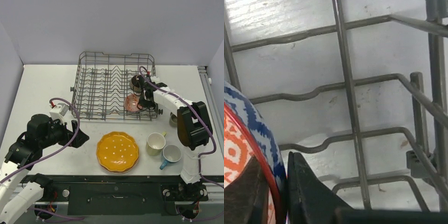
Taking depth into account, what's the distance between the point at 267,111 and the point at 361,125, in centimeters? Around 5.1 centimetres
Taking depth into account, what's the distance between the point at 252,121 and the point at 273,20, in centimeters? Around 7.3 centimetres
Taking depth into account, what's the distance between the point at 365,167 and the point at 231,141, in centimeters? Around 7.6 centimetres
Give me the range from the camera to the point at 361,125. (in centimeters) Around 18.2 centimetres
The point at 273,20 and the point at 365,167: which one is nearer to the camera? The point at 273,20
